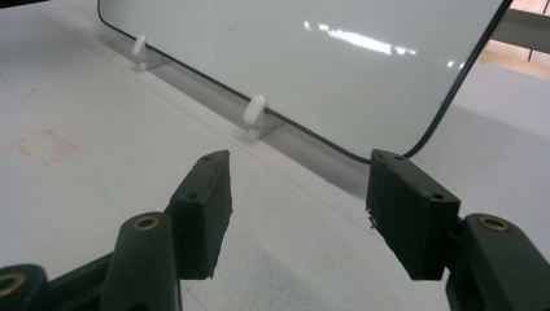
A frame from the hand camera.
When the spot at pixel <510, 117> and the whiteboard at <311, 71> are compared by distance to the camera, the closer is the whiteboard at <311, 71>.
